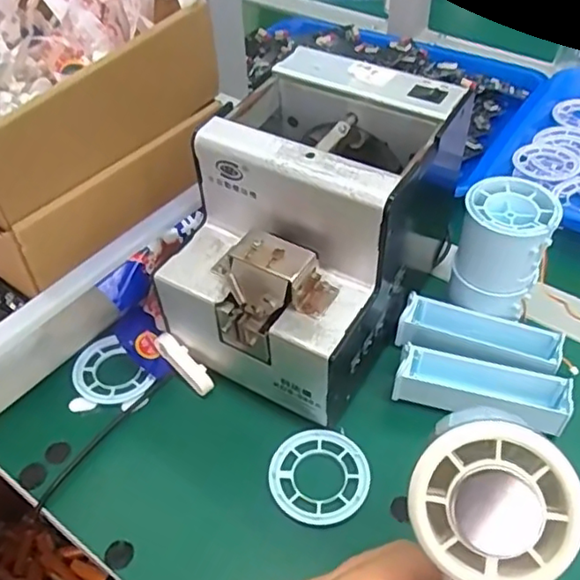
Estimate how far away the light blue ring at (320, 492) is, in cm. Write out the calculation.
Edges: (267, 477), (371, 477)
Real size ≈ 6.1 cm
Size in pixels = 371 − 267 = 104 px
Focal length ≈ 610 px
Distance = focal length × real size ÷ size in pixels = 610 × 6.1 ÷ 104 = 35.8 cm
